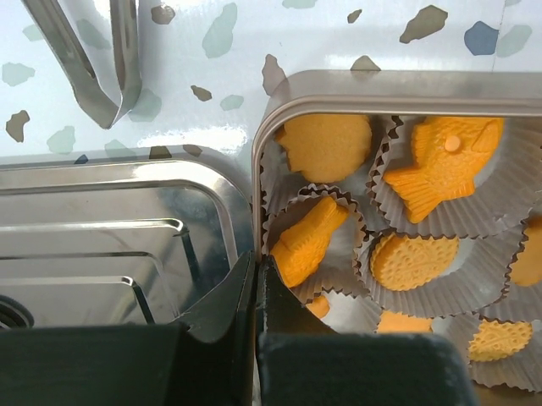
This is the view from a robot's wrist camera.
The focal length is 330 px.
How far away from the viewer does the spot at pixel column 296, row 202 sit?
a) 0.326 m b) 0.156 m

b) 0.156 m

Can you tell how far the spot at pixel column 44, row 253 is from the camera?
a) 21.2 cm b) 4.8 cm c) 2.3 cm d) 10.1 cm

a) 21.2 cm

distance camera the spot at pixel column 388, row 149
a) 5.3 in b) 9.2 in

a) 5.3 in

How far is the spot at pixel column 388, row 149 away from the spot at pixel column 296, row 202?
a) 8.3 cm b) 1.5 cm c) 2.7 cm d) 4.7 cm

d) 4.7 cm

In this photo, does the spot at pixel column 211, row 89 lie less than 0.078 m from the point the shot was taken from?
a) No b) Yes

a) No

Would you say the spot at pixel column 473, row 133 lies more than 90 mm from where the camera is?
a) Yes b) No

a) Yes

